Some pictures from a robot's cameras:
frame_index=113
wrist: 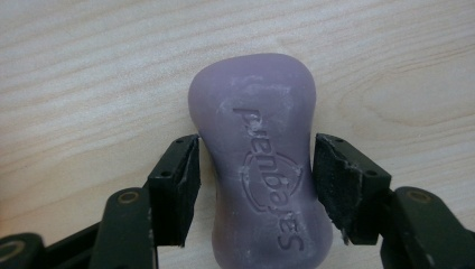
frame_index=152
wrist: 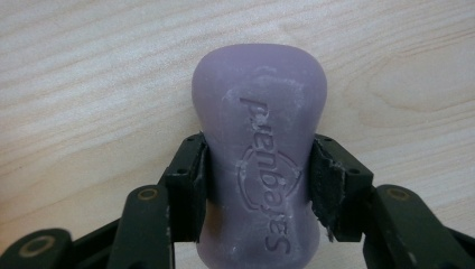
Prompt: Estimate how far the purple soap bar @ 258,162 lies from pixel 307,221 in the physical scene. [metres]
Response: The distance from pixel 307,221 to the purple soap bar @ 258,162 is 0.028 metres.

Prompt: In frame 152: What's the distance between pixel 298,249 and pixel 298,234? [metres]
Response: The Euclidean distance from pixel 298,249 to pixel 298,234 measures 0.005 metres.

